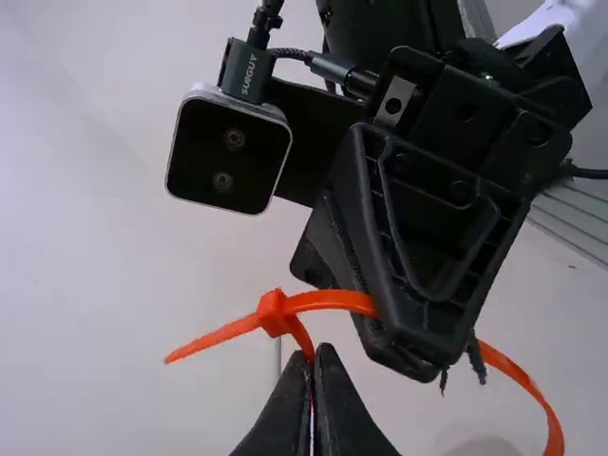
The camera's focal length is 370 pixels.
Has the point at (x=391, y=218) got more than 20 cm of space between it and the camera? No.
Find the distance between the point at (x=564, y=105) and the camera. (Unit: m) 0.203 m.
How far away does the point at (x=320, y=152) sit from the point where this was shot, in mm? 158 mm.
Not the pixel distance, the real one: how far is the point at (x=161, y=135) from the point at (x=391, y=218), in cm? 84.6 cm.
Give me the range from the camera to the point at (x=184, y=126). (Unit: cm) 13.4 cm.
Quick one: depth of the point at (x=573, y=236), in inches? 27.3 in.
